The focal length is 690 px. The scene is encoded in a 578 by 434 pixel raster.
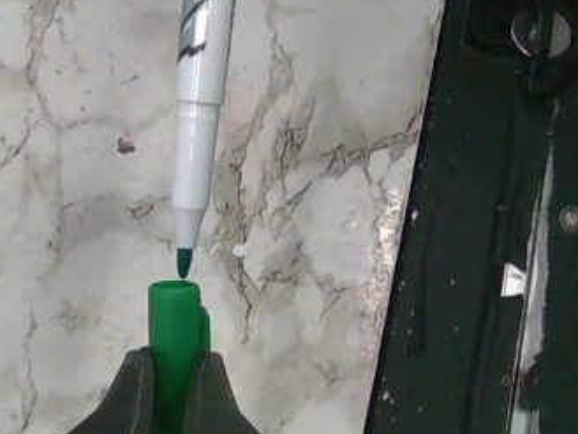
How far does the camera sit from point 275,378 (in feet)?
1.009

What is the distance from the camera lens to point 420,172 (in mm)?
349

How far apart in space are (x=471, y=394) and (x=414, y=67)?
0.164 meters

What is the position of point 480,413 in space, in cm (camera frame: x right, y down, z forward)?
(8.5, 8.9, 31.4)

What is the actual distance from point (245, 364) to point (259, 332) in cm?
1.6

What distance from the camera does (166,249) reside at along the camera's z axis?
321 millimetres

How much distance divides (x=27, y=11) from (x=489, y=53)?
0.779 feet

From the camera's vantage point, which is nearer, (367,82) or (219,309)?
(219,309)

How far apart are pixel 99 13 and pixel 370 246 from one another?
18.2cm

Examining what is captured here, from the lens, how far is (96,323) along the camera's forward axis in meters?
0.305

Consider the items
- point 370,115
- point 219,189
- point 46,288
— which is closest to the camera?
point 46,288

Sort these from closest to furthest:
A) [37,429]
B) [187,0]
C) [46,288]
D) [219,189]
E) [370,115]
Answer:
[187,0] → [37,429] → [46,288] → [219,189] → [370,115]

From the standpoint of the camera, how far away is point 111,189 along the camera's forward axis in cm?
32.7

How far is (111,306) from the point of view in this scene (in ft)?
1.014

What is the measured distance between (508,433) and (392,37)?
20.2cm

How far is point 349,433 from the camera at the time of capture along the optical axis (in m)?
0.304

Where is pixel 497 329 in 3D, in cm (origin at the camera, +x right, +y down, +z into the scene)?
(9.6, 5.2, 32.8)

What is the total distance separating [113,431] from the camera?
9.3 cm

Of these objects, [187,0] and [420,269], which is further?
[420,269]

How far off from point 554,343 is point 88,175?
231mm

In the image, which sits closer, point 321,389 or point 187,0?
point 187,0

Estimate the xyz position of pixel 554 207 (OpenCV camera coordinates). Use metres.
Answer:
(0.126, -0.004, 0.347)

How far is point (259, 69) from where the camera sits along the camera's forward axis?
0.357 m
